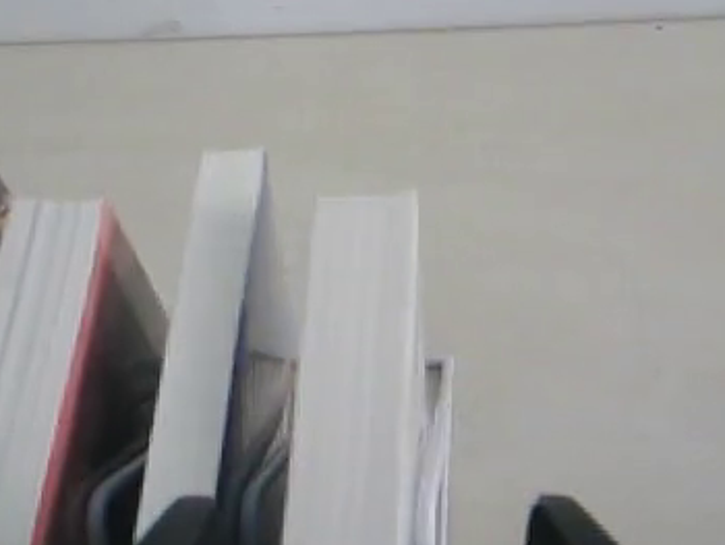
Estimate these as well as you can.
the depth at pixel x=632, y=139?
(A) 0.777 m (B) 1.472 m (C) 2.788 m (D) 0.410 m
(D)

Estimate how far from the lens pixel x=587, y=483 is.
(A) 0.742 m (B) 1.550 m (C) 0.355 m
(C)

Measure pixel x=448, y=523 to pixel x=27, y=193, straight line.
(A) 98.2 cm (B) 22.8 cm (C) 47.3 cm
(B)

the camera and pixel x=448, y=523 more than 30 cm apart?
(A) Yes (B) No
(A)

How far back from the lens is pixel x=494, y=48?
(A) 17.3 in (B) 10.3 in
(A)

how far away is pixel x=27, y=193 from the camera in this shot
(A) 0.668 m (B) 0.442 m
(B)

